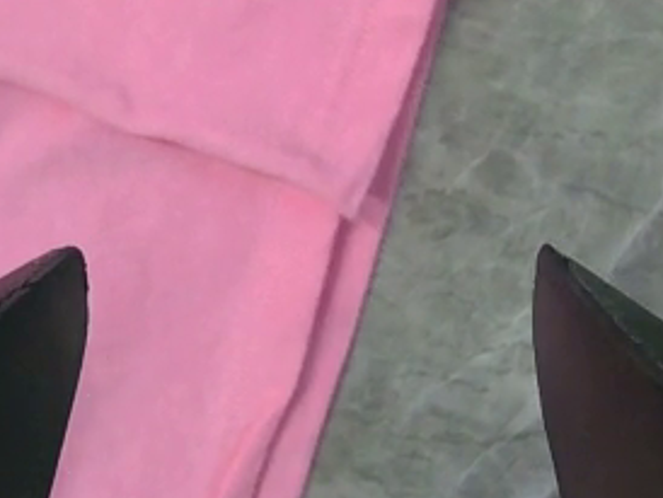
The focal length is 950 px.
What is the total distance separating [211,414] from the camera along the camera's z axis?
272mm

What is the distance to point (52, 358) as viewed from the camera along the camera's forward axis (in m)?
0.135

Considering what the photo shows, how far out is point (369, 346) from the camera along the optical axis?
27.2cm

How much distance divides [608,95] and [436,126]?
0.049 m

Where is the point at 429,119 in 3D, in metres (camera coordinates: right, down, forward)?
(0.027, -0.036, 0.264)

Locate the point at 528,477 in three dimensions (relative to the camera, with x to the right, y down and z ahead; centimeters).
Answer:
(5.6, 6.4, 27.5)

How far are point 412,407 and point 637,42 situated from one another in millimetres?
120

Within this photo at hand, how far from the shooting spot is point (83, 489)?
0.275 m

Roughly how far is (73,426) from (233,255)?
0.217 feet

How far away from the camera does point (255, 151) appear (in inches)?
10.22

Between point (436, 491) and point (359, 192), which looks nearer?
point (359, 192)

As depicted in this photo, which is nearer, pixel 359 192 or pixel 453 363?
pixel 359 192

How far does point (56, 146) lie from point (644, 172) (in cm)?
16.4

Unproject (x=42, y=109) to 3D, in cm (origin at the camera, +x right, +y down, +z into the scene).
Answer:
(-8.1, -3.9, 26.4)

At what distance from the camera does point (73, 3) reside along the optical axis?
261 mm

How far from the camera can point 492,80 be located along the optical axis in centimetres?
26.2

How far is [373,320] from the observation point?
27.1 cm

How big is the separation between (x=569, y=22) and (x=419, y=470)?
0.132 metres

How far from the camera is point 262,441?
27.2cm

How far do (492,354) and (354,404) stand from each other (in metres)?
0.041
